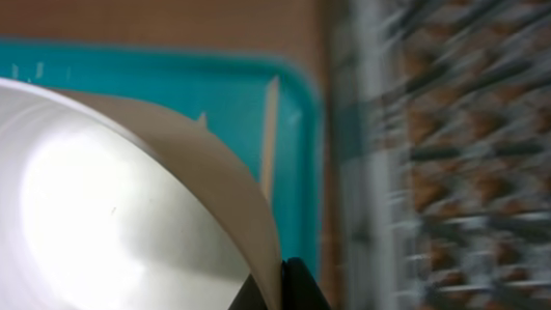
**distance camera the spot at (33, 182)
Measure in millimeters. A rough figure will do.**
123

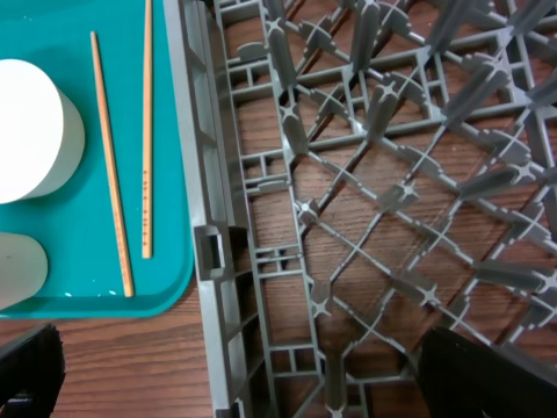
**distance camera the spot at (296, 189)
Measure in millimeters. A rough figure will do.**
296

